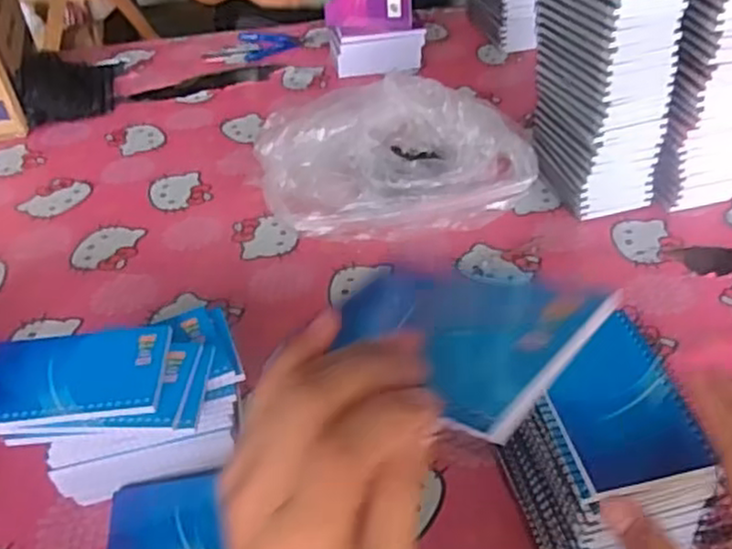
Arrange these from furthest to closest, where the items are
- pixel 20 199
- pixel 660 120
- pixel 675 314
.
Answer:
pixel 20 199
pixel 660 120
pixel 675 314

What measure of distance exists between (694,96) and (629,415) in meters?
0.450

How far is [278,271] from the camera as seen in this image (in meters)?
0.792

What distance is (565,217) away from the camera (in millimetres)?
834

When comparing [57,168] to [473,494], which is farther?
[57,168]

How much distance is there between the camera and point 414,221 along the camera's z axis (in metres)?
0.804

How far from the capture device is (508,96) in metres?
1.134

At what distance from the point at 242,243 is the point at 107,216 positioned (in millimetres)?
187

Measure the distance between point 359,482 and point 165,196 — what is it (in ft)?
2.473

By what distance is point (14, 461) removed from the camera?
62.2 centimetres

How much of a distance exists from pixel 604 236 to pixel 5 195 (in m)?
0.752

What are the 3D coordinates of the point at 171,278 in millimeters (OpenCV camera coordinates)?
(-211, 4, 795)

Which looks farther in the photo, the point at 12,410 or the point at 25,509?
the point at 25,509

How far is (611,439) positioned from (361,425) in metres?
0.244

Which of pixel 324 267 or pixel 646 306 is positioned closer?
pixel 646 306

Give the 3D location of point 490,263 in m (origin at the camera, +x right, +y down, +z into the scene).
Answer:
(0.135, -0.012, 0.767)

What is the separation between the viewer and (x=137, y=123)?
42.38 inches

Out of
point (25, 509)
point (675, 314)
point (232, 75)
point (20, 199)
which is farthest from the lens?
point (232, 75)

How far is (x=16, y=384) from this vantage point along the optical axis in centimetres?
52.3

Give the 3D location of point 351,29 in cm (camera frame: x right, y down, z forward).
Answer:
(-2.2, -38.5, 113.3)

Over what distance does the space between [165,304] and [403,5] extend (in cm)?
63.5

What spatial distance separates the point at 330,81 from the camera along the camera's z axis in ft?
3.769

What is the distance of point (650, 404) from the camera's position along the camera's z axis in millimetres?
433
